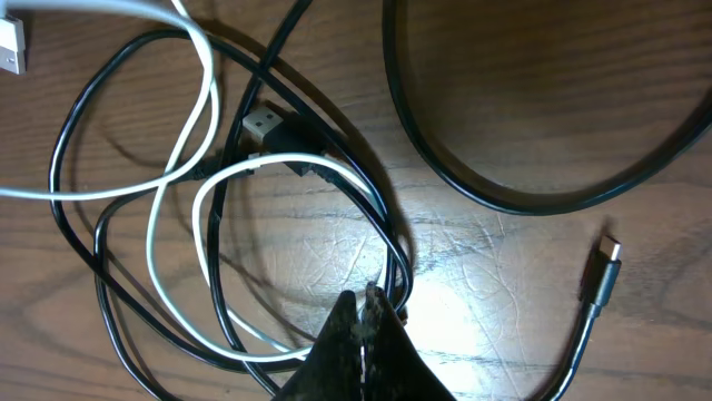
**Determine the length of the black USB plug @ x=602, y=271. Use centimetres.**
2.6

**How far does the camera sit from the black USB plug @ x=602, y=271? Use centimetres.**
13.2

